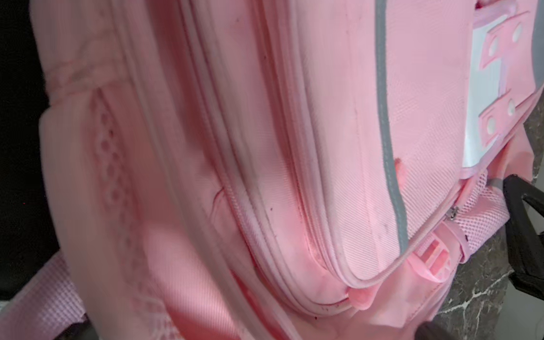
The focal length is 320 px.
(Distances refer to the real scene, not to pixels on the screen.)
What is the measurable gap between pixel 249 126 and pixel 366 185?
0.068 m

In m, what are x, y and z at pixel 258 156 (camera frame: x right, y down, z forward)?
(-0.005, -0.004, 0.105)

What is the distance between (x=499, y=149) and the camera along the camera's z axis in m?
0.296

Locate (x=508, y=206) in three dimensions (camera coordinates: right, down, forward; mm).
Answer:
(206, 29, 298)

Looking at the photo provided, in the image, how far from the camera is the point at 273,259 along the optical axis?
0.123 m

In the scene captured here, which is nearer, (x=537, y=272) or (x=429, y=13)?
(x=429, y=13)

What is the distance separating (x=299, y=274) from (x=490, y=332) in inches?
26.70

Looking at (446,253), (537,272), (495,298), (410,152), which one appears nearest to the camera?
(410,152)

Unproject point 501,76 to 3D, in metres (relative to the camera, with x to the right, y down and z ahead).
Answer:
(0.172, -0.066, 0.250)

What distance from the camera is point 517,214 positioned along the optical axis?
29.3 cm

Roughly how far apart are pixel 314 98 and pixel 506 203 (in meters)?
0.277

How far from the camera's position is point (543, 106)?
1.915 feet

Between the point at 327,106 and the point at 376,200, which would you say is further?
the point at 376,200

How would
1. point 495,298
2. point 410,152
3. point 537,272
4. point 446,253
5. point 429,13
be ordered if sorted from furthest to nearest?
point 495,298 → point 537,272 → point 446,253 → point 410,152 → point 429,13

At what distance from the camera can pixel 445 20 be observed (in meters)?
0.160

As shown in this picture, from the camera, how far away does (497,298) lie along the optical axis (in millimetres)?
625

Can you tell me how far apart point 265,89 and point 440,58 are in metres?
0.115

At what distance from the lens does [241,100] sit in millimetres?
95

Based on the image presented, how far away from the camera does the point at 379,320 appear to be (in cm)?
19.6

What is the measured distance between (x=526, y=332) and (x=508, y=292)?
6.7 cm

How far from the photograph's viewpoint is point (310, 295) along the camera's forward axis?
145 mm

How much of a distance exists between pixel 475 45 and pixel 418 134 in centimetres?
8.3
